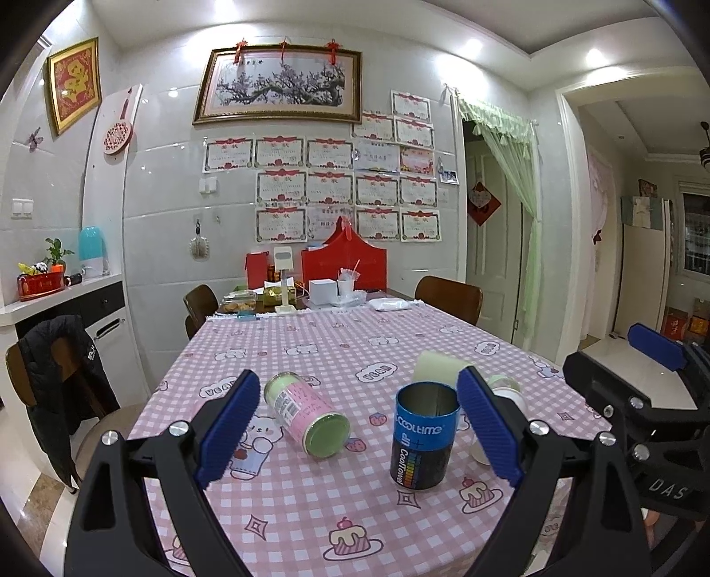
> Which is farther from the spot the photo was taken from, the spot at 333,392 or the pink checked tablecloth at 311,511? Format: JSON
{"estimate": "spot at 333,392"}
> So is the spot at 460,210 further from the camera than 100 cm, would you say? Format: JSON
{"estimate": true}
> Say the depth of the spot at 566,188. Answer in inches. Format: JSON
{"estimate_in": 63.1}
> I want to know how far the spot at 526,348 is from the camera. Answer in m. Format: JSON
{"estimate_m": 2.143}
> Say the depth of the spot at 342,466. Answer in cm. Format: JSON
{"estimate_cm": 28.3}
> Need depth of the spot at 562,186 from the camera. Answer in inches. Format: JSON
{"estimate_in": 64.6}
